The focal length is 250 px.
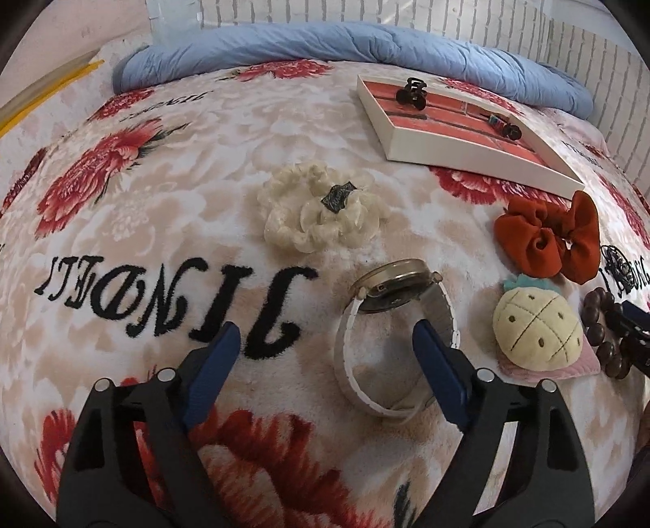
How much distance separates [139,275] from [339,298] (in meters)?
0.13

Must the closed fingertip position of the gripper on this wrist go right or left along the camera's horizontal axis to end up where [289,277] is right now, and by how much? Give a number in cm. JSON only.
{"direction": "left", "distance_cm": 2.0}

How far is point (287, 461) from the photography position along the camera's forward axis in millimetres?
78

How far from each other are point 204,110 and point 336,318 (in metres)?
0.38

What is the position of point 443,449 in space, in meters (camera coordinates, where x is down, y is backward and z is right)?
(0.089, -0.081, 0.055)

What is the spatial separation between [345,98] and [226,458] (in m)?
0.43

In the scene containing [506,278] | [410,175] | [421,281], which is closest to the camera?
[421,281]

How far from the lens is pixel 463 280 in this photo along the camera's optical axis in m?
0.14

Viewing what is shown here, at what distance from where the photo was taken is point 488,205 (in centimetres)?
19.2

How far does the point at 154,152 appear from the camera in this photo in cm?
23.0

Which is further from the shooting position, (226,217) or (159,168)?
(159,168)

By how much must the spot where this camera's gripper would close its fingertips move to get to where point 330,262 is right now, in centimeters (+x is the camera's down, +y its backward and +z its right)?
(-3.2, -1.6, 0.4)

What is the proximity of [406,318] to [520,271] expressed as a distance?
0.353 feet

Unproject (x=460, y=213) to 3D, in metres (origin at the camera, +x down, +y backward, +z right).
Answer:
(-0.037, -0.182, 0.110)

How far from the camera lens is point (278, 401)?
97 millimetres

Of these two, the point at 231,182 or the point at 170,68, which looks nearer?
the point at 231,182

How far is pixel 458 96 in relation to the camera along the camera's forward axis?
1.102 feet

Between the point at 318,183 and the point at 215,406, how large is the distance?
0.465 ft

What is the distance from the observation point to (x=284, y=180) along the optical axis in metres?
0.15

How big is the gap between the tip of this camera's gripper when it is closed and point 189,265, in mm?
88

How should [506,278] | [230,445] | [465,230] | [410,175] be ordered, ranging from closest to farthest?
[230,445], [506,278], [465,230], [410,175]

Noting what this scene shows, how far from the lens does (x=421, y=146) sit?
19.9cm

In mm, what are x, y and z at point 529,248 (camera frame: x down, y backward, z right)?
(-7, -134, 144)

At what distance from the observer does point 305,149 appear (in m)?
0.22

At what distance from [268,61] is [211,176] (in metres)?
0.65

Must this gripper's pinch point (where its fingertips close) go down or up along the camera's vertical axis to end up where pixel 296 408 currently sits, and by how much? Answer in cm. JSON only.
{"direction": "down", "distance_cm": 3.1}
